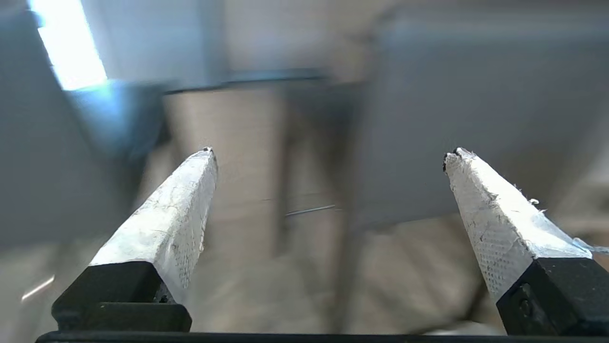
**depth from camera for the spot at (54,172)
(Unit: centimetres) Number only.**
29.3

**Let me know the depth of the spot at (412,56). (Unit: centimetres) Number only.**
27.4

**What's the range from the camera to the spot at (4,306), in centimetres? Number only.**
82.2

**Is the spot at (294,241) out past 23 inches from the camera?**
yes

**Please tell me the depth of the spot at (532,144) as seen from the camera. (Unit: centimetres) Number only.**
38.9

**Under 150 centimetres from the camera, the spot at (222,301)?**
yes

